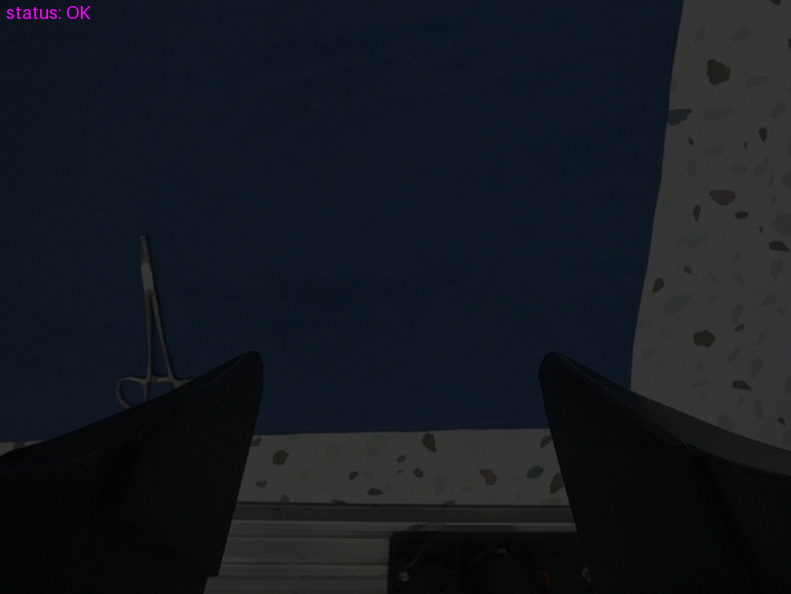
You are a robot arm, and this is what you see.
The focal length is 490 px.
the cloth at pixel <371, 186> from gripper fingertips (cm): 22.3
